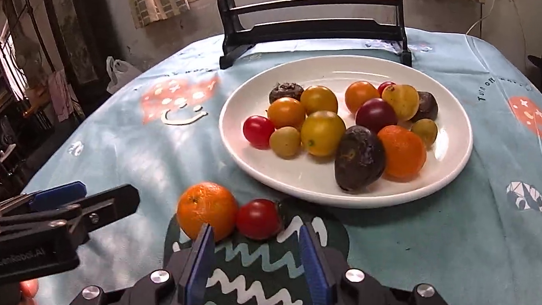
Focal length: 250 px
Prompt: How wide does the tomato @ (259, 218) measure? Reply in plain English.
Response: Somewhere near 3.2 cm.

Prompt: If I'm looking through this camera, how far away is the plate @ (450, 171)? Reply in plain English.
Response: Maybe 13.6 cm.

